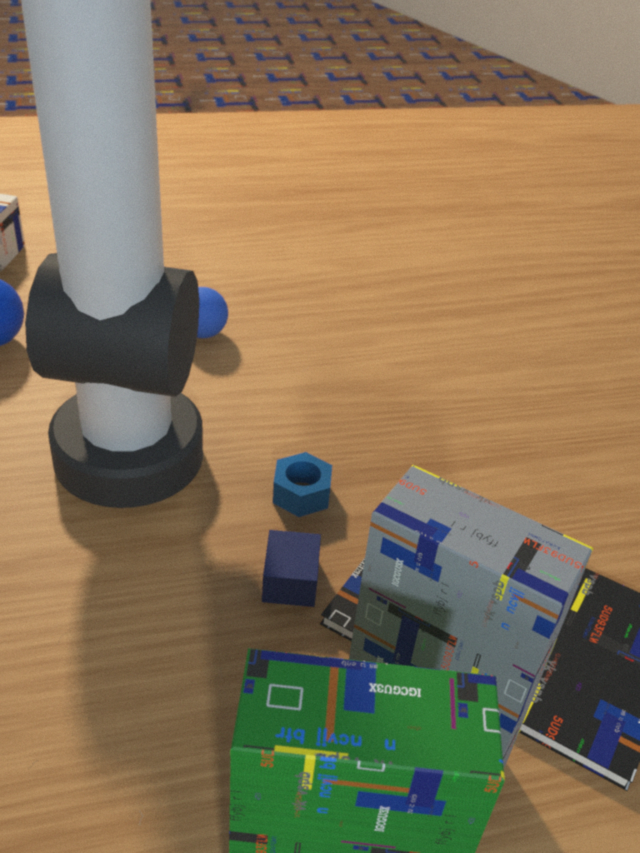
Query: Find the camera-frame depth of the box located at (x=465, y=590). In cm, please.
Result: 36.3 cm or so.
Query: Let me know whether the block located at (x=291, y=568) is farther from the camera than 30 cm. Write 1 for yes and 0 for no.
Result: 1
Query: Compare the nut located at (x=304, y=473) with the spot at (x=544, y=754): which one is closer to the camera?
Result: Going with the spot at (x=544, y=754).
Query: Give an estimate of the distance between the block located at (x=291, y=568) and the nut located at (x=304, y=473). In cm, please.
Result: roughly 10.2 cm
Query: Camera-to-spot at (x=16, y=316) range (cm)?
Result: I'd estimate 69.8 cm.
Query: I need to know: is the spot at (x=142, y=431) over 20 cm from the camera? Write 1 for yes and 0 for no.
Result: 1
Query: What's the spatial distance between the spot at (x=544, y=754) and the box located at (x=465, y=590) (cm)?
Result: Looks like 17.1 cm.
